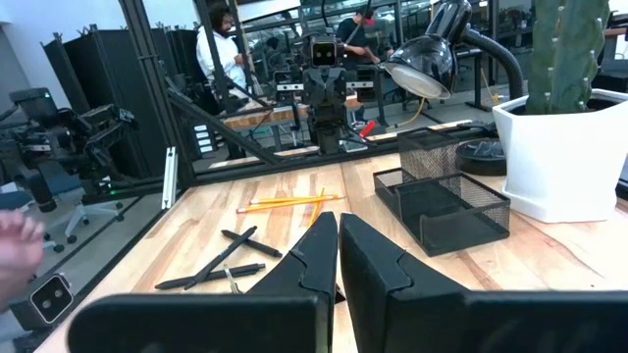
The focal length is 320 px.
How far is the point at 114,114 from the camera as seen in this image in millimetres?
927

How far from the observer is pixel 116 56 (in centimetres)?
341.7

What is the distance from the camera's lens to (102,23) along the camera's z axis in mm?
3690

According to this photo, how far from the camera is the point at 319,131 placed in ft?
2.457

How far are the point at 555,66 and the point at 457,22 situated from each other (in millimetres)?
223

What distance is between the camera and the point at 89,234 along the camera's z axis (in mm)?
2530

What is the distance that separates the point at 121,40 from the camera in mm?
3436

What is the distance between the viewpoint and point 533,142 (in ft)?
1.206

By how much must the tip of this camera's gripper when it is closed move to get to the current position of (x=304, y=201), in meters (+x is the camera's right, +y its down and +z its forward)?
(-0.023, 0.032, 0.477)

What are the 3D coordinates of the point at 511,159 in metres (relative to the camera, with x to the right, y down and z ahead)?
(0.254, -0.019, 0.401)

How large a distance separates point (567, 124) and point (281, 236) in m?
0.384

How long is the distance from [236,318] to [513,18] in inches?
227.62

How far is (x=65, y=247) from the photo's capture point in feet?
7.914

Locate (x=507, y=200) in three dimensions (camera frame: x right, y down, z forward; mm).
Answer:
(226, 31, 363)

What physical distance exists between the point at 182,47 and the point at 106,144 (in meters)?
3.207

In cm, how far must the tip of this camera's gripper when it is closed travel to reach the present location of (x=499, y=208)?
33.0

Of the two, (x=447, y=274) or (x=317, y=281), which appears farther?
(x=447, y=274)

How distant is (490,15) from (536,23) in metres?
5.162

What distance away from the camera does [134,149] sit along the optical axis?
3.660m

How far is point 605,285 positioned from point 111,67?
4.134 metres

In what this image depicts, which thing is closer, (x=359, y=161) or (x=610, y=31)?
(x=359, y=161)

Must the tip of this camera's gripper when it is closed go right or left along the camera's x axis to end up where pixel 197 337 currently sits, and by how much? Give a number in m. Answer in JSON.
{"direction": "left", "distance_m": 0.023}

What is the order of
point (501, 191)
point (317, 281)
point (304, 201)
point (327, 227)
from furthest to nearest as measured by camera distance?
point (304, 201) → point (501, 191) → point (327, 227) → point (317, 281)

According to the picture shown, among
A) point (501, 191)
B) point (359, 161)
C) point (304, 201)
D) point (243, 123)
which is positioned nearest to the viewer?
point (501, 191)

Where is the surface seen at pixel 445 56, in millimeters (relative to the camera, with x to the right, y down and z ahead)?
(228, -200, 537)

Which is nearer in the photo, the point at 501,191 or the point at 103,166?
the point at 501,191

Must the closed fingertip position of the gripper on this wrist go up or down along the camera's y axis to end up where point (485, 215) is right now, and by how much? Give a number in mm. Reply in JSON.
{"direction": "down", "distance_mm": 29}
